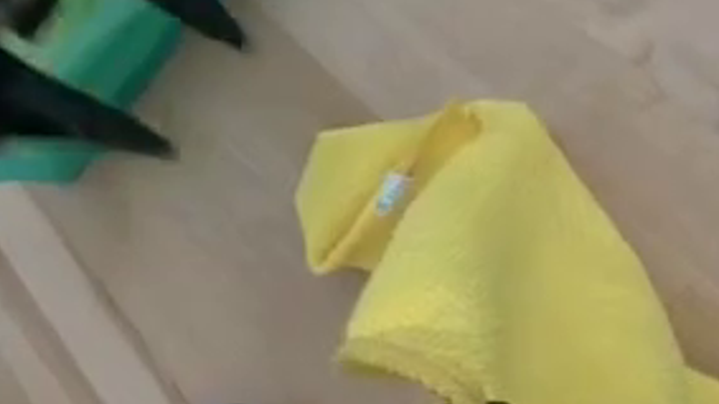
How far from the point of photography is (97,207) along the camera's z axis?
1.695 ft

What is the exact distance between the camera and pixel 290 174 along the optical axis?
448mm

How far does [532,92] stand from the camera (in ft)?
1.272

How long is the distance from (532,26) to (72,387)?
0.340 metres

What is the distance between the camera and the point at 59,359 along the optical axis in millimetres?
510

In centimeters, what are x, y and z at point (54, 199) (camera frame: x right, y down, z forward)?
(-19.5, -0.1, 53.7)

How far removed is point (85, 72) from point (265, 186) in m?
0.123

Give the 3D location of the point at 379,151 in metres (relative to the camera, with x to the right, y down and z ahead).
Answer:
(0.010, -0.022, 0.378)

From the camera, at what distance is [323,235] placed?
38.8cm

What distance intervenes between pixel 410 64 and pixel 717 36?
14.5 cm

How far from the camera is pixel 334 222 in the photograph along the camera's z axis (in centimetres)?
38.4

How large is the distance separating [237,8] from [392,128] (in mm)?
158

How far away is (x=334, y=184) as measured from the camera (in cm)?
39.2

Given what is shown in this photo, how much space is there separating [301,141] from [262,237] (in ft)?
0.183

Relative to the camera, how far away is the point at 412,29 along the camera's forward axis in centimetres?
42.7

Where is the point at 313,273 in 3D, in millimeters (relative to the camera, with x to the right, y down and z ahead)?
(-23, 38, 430)

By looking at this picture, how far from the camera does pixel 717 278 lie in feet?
1.085

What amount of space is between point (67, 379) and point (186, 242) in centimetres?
12.2
